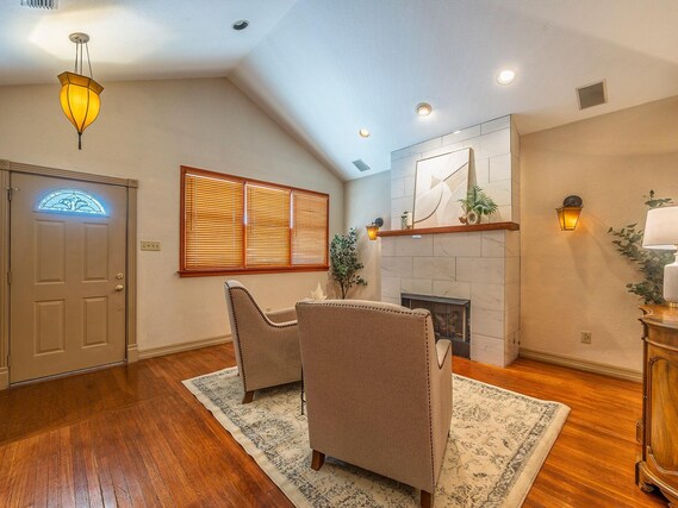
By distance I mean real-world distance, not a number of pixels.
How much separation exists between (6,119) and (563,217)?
18.6 ft

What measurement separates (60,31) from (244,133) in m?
2.37

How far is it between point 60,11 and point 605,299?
5354mm

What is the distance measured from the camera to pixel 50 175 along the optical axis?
3.02 m

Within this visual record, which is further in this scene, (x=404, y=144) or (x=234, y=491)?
(x=404, y=144)

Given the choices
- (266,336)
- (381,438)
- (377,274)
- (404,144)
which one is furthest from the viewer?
(377,274)

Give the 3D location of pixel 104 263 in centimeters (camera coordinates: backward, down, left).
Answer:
(-336, 11, 262)

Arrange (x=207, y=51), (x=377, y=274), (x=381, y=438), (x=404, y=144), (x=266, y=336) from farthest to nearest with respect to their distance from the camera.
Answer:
(x=377, y=274) > (x=404, y=144) > (x=207, y=51) > (x=266, y=336) > (x=381, y=438)

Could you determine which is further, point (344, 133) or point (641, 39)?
point (344, 133)

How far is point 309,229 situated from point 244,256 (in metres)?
1.34

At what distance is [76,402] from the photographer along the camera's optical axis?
260 centimetres

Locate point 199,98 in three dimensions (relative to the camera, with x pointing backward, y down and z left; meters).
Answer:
(-4.15, -2.13, 1.91)

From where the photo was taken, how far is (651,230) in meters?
2.01

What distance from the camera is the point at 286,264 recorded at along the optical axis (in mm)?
5128

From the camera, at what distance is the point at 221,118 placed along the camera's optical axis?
4.33m

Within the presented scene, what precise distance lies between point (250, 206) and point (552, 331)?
4.31 m

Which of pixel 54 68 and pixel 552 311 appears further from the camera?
pixel 552 311

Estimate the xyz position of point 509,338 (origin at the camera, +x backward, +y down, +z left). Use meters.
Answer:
(-3.54, 0.97, -1.96)

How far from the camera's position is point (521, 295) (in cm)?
383

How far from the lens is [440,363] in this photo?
167 centimetres

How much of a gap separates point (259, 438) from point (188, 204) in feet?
10.2

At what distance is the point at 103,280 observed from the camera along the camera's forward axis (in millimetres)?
3359

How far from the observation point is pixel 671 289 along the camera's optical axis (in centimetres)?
198
